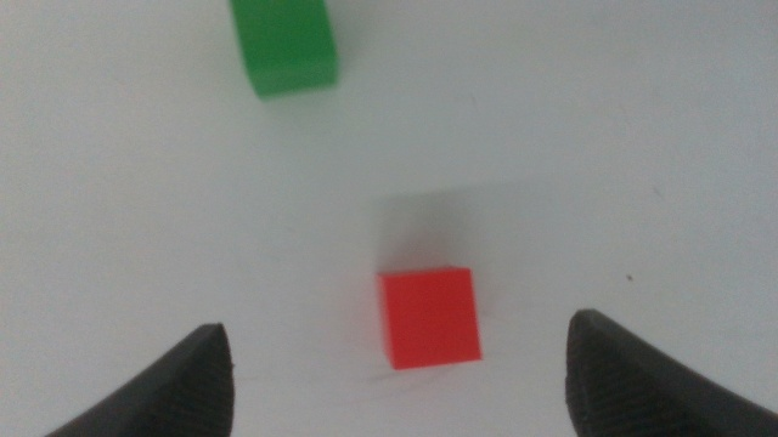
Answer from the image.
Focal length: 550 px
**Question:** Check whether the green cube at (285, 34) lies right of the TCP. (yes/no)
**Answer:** no

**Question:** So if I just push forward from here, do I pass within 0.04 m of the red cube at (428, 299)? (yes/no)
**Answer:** no

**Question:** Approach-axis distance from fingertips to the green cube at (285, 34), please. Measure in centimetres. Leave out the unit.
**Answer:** 20.3

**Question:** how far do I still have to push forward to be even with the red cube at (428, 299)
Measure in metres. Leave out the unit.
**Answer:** 0.130

